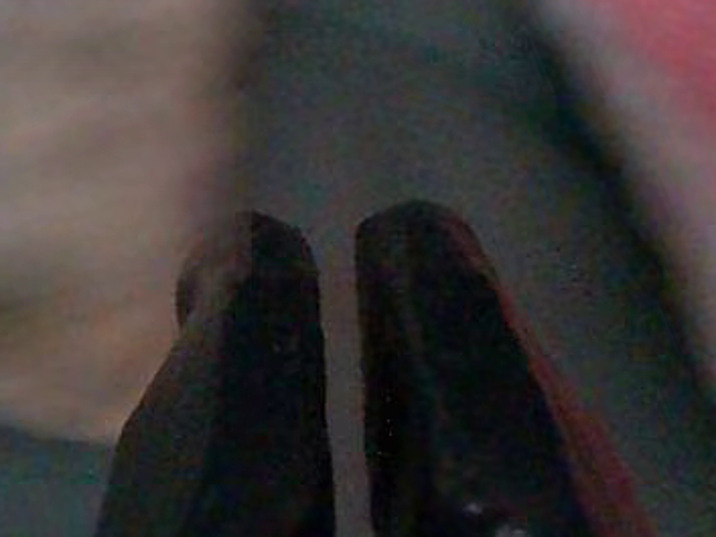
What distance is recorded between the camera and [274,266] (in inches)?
3.09

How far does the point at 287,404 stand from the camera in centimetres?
6.4

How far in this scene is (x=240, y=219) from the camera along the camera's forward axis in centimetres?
9.1

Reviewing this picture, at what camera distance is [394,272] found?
81 mm

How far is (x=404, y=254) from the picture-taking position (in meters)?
0.084

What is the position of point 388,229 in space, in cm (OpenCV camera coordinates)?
(0.3, -0.4, 8.9)

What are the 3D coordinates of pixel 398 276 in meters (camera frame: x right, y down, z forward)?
(0.004, 0.001, 0.080)

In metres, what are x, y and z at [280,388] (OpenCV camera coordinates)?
(-0.006, 0.009, 0.065)

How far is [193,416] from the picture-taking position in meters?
0.063

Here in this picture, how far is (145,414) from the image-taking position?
0.069m

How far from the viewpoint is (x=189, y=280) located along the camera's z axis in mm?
87

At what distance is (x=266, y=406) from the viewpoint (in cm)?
6.3
